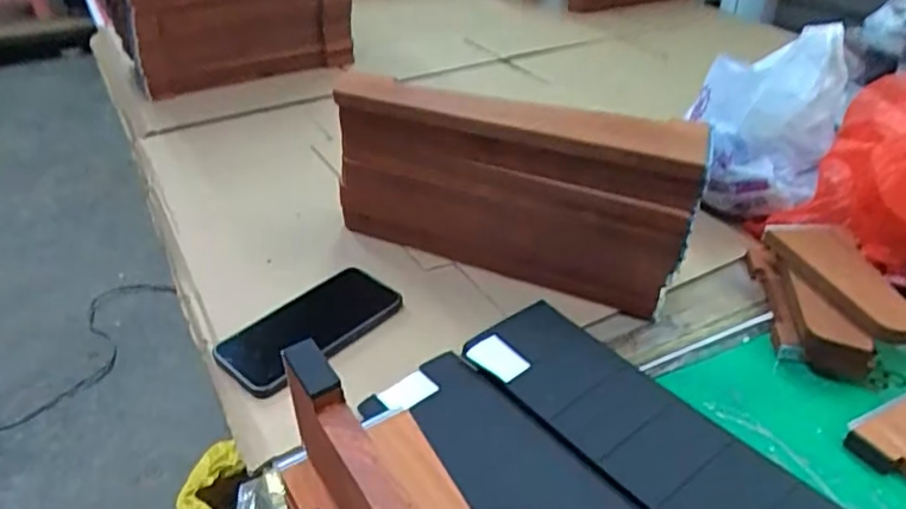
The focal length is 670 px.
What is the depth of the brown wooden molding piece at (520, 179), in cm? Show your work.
Edges: (341, 172), (692, 223)
Real size: about 34.7 cm
Apparent size = sqrt((692 - 341)^2 + (223 - 172)^2) = 355 px
Distance = focal length * real size / apparent size = 670 * 34.7 / 355 = 65.5 cm
